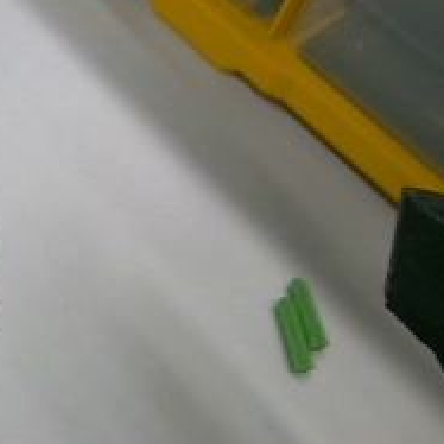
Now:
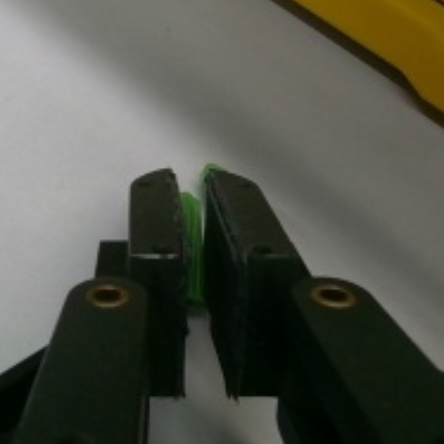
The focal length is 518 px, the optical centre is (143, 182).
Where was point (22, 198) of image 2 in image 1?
[183, 288]
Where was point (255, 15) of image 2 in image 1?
[324, 164]
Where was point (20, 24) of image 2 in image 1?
[171, 159]
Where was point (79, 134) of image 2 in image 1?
[215, 245]
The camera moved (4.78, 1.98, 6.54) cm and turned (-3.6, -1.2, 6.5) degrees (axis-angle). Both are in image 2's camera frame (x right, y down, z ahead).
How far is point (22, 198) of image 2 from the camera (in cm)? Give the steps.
Match in image 1: (183, 288)
Lens distortion: small
Corrected for the turn = (183, 288) rotated by (3.6, 1.2, -6.5) degrees = (203, 249)
Disparity in x = 203 - 22 = 181 px
Pixels from centre = 203 - 143 = 60 px
Depth = (focal length * move right - pixels from centre * move ahead) / disparity = (518 * 4.78 - 60 * 6.54) / 181 = (2476.04 - 392.4) / 181 = 2083.64 / 181 = 11.5 cm
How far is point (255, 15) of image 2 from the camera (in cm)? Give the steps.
Match in image 1: (324, 164)
Lens distortion: small
Corrected for the turn = (324, 164) rotated by (3.6, 1.2, -6.5) degrees = (332, 110)
Disparity in y = 110 - 15 = 95 px
Pixels from centre = 110 - 182 = -72 px
Depth = (focal length * move down - pixels from centre * move ahead) / disparity = (518 * 1.98 - (-72) * 6.54) / 95 = (1025.64 - (-470.88)) / 95 = 1496.52 / 95 = 15.8 cm
